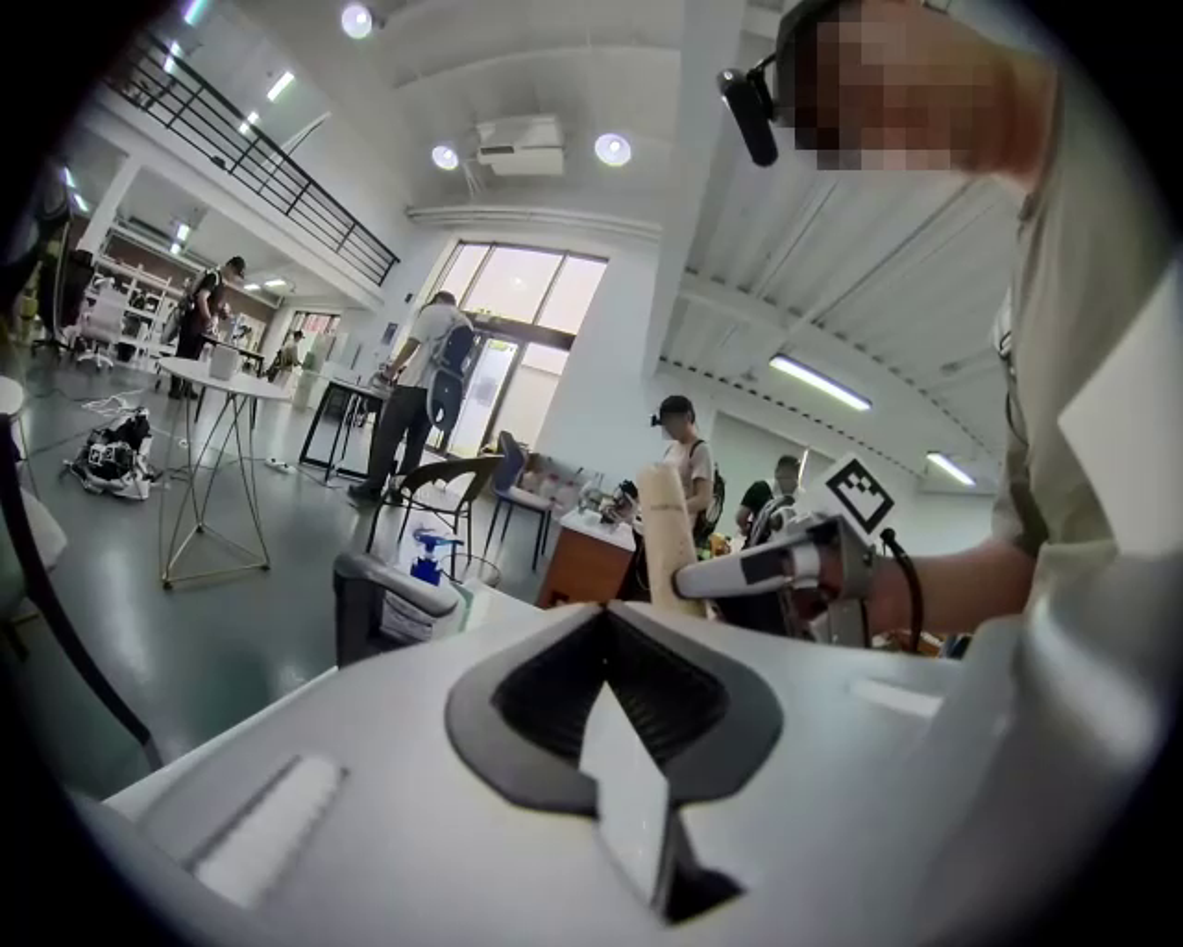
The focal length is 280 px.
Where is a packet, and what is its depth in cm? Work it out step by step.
Pixel: (666, 537)
Edges: (646, 546), (690, 538)
Apparent size = √((690 - 646)² + (546 - 538)²) = 45 px
True size ≈ 3.5 cm
Distance from the camera = focal length × true size / apparent size = 280 × 3.5 / 45 = 21.8 cm
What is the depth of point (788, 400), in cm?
362.8
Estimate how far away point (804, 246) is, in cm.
128.6
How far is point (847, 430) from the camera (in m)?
3.561
